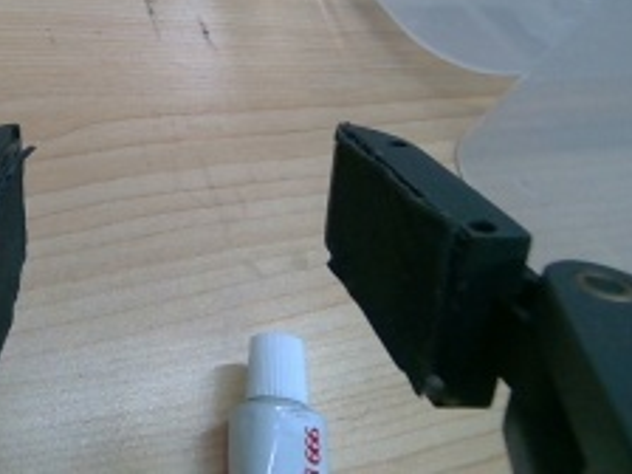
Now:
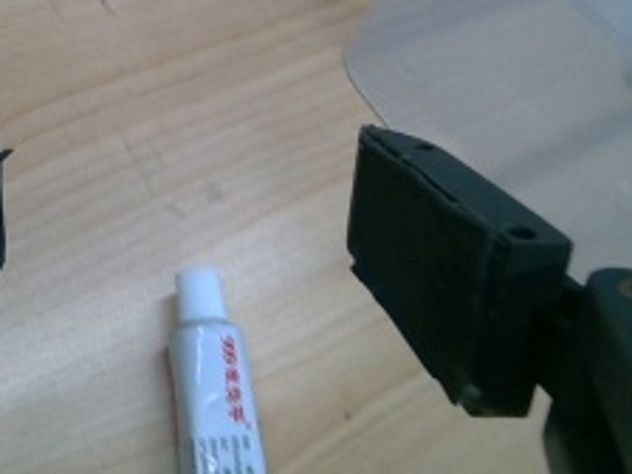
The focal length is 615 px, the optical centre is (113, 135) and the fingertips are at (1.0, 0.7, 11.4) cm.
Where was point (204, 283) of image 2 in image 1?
[288, 354]
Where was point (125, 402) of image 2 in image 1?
out of view
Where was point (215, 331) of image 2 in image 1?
[299, 416]
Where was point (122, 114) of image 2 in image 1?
[209, 150]
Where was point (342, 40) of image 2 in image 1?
[456, 136]
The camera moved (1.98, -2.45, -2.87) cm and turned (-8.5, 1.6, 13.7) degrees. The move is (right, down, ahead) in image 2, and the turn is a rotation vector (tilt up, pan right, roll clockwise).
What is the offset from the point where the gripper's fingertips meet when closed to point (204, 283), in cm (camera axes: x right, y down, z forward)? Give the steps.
In image 1: (288, 354)
Lens distortion: small
With the camera's turn undone = (288, 354) rotated by (8.5, -1.6, -13.7) degrees = (298, 212)
Disparity in x = 298 − 204 = 94 px
Pixels from centre = 298 − 113 = 185 px
Depth = (focal length × move right − pixels from centre × move ahead) / disparity = (615 × 1.98 − 185 × (-2.87)) / 94 = (1217.7 − (-530.95)) / 94 = 1748.65 / 94 = 18.6 cm
Right of the camera = (x − centre x) × depth / focal length = (204 − 113) × 18.6 / 615 = 2.8 cm
Down from the camera = (y − centre y) × depth / focal length = (283 − 135) × 18.6 / 615 = 4.5 cm
From the fingertips = (right, down, depth) − fingertips = (2.8, 4.5, 18.6) − (1.0, 0.7, 11.4) = (1.8, 3.8, 7.2) cm
Would closing now pinch that exact spot? no
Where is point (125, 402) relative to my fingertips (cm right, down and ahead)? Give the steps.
In image 1: out of view, so can't triangulate
Depth by eye ≈ 18.2 cm
Right of the camera = (x − centre x) × depth / focal length = (125 − 113) × 18.2 / 615 = 0.4 cm
Down from the camera = (y − centre y) × depth / focal length = (402 − 135) × 18.2 / 615 = 7.9 cm
From the fingertips = (right, down, depth) − fingertips = (0.4, 7.9, 18.2) − (1.0, 0.7, 11.4) = (-0.6, 7.2, 6.8) cm
Would closing now pinch that exact spot? no
